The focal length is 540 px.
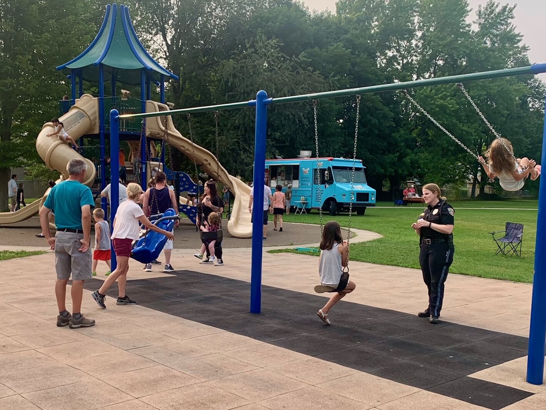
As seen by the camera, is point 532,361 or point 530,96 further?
point 530,96

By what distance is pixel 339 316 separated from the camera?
712 centimetres

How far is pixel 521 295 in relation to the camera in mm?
8933

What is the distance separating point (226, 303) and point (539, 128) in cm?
5638

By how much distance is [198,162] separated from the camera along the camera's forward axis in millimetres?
21143

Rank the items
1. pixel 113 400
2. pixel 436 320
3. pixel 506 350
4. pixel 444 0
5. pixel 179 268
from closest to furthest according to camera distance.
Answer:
pixel 113 400, pixel 506 350, pixel 436 320, pixel 179 268, pixel 444 0

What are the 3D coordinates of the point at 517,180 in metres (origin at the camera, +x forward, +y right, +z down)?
(5.75, 2.61, -0.26)

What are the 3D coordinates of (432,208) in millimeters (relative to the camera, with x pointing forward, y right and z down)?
(7025, 2083, 43)

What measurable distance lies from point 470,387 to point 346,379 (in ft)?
3.41

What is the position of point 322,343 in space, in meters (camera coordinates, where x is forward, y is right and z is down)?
(5.86, 0.54, 1.50)

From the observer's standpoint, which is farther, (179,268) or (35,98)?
(35,98)

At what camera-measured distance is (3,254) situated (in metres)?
12.3

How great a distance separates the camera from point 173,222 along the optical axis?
9882mm

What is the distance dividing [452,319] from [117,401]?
469cm

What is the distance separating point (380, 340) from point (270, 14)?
36.2m

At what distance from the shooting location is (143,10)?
37146 mm

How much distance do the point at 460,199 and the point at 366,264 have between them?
46428 mm

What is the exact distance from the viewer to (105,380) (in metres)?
4.56

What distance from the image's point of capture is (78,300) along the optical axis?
6298 millimetres

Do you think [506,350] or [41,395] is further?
[506,350]

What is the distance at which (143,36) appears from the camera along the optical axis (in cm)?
3815

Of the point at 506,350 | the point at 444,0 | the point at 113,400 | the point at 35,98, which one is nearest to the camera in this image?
the point at 113,400

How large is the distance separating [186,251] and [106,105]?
7.40m
